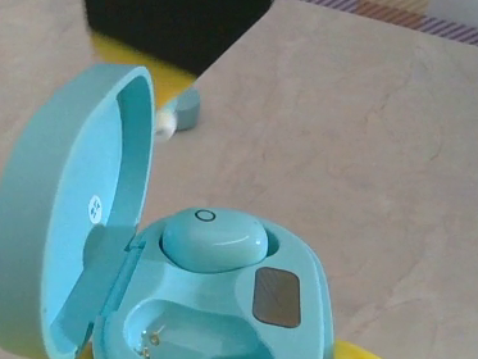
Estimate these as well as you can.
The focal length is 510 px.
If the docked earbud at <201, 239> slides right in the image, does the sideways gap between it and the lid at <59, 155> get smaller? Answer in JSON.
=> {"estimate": "no"}
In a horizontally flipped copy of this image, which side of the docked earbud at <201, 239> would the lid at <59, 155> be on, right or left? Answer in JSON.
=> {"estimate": "right"}
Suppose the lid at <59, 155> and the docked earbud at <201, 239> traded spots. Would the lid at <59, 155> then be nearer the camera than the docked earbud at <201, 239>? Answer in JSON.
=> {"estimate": "no"}
